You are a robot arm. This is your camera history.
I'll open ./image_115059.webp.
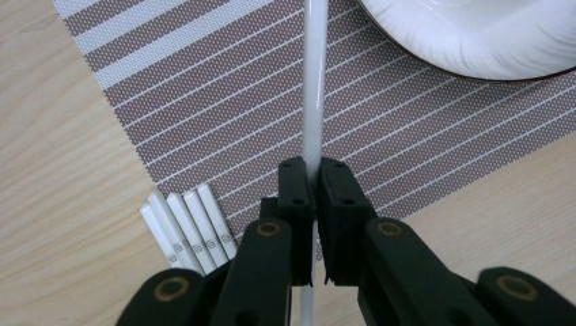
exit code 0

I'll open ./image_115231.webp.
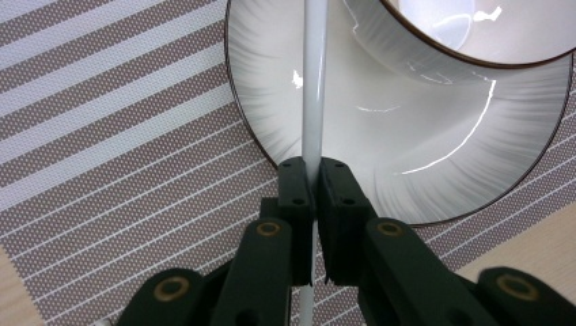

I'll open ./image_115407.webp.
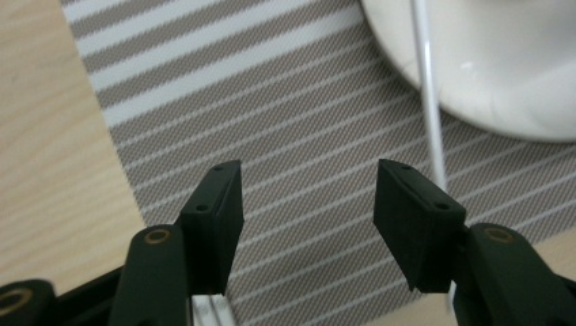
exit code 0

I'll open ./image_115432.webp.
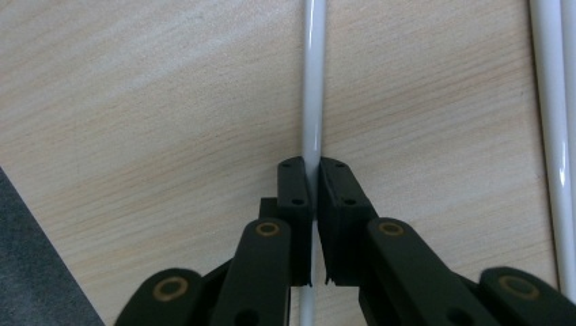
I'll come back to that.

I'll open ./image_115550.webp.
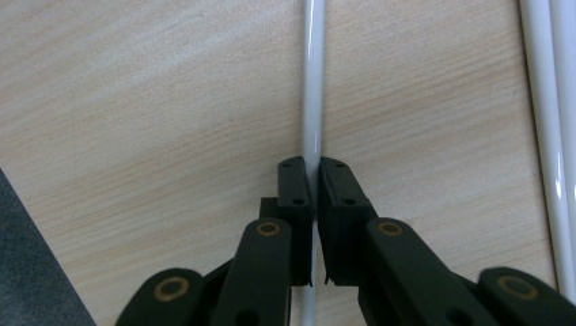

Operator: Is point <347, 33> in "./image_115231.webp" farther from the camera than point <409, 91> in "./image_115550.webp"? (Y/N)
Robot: Y.
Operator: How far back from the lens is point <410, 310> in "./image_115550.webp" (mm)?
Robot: 50
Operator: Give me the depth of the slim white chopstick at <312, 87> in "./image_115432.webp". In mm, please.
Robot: 99
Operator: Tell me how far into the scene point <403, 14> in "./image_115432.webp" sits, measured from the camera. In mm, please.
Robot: 94
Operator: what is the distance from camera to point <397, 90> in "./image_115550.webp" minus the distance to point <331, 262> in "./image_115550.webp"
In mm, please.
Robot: 25
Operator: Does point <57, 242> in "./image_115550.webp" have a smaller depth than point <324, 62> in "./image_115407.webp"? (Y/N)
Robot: Y.
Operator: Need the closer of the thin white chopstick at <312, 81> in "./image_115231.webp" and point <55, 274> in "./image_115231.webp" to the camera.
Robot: thin white chopstick at <312, 81> in "./image_115231.webp"
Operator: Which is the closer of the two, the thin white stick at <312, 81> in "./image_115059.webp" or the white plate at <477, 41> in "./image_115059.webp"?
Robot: thin white stick
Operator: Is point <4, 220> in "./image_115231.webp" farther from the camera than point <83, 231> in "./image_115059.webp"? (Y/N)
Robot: N.
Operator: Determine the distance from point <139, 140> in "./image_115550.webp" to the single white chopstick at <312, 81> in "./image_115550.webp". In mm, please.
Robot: 65
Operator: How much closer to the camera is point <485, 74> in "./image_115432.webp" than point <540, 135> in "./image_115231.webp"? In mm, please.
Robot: 57
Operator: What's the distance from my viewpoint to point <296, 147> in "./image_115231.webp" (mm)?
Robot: 159
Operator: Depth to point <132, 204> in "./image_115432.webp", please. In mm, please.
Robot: 111
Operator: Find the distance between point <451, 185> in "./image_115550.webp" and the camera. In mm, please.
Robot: 110
